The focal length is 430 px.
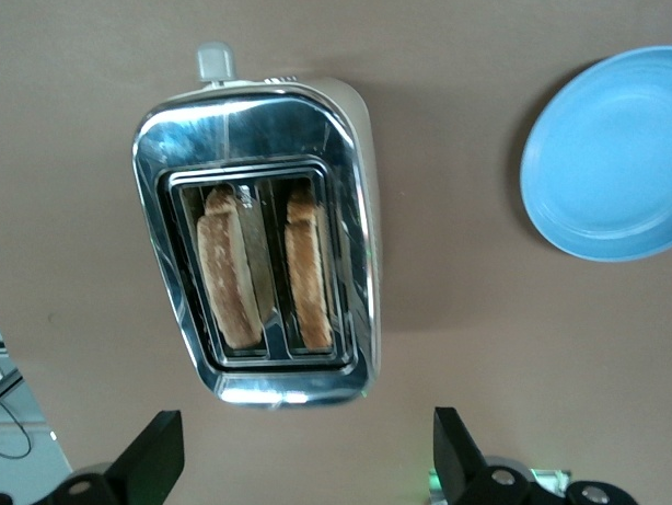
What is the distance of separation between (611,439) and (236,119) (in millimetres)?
618

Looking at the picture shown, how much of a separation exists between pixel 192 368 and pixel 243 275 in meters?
0.367

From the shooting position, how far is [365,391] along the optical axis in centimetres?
33.8

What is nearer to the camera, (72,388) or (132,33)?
(132,33)

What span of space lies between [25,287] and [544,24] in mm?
662

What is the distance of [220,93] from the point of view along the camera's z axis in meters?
0.257

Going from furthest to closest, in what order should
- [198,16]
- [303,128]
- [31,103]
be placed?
[31,103] → [198,16] → [303,128]

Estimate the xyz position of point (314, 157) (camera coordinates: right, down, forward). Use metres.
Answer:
(-0.013, -0.058, 0.260)

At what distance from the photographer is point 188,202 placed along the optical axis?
0.283 meters

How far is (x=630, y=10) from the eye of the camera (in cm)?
36.7

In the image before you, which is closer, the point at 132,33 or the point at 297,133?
the point at 297,133

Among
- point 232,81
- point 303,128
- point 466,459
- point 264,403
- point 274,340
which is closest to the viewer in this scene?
point 466,459

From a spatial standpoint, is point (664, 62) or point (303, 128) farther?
point (664, 62)

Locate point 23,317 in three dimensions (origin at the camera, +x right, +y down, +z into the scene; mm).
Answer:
(-422, 87, 567)

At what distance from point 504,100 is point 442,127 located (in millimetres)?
61

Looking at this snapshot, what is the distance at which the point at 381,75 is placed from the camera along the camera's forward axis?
1.334ft

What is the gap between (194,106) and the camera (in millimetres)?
257

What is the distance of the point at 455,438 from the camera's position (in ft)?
0.408

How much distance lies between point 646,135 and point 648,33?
88mm

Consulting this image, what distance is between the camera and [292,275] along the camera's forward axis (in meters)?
0.260

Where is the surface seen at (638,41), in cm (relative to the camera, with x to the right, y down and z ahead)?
(26.9, -18.8, 37.5)

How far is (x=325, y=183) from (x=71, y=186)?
36.5 centimetres

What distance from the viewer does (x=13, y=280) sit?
0.544 m
